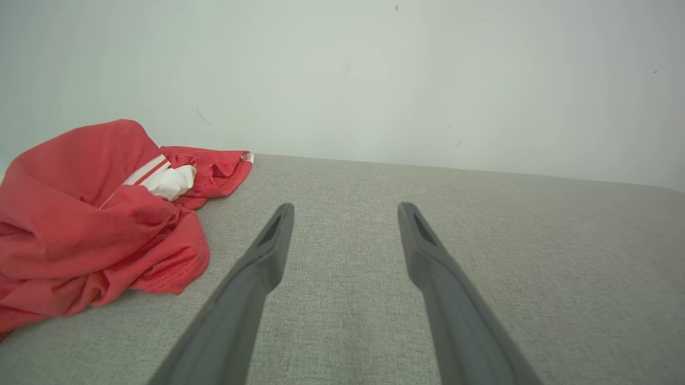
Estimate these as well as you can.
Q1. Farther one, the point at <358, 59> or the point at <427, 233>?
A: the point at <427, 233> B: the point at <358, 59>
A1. B: the point at <358, 59>

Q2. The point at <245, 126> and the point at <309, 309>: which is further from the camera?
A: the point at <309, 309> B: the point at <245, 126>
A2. B: the point at <245, 126>

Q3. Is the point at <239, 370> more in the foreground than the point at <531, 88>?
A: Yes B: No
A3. A: Yes

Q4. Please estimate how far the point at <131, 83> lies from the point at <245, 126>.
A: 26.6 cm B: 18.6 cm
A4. A: 26.6 cm

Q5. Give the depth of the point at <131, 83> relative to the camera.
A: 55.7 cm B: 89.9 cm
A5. A: 55.7 cm

